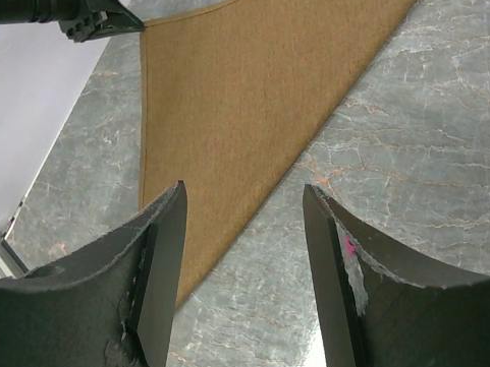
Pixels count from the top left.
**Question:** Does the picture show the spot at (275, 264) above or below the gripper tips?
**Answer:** below

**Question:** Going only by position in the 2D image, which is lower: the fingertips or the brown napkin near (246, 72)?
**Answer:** the fingertips

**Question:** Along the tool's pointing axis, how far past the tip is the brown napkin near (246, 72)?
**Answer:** 30 cm

